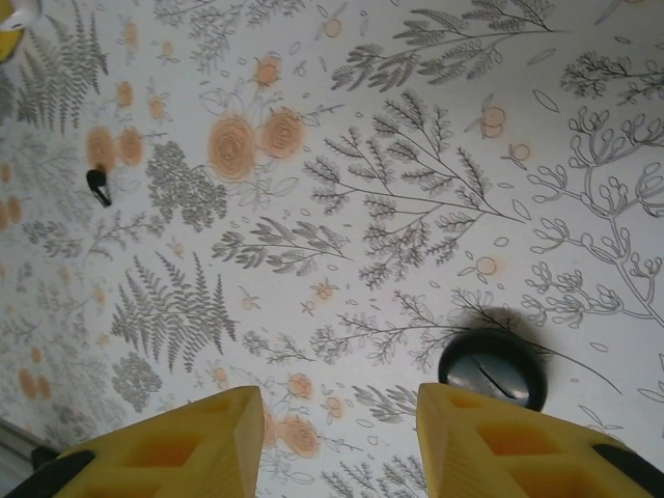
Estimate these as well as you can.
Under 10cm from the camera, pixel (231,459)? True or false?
true

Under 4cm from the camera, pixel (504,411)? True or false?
false

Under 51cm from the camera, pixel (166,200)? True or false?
true

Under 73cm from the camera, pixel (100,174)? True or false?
true

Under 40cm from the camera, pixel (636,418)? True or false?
true

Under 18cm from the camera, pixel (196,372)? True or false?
false

